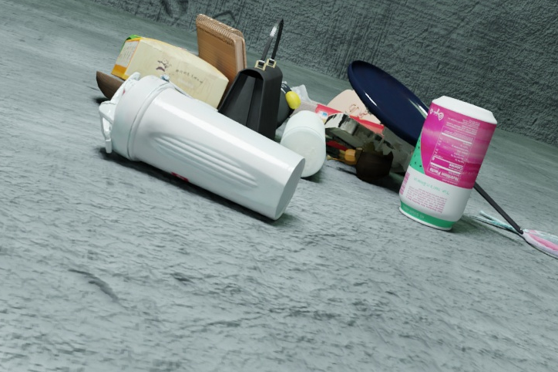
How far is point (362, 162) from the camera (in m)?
1.067
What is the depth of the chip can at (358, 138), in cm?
128.2
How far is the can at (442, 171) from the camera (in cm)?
95.1
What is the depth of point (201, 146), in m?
0.703
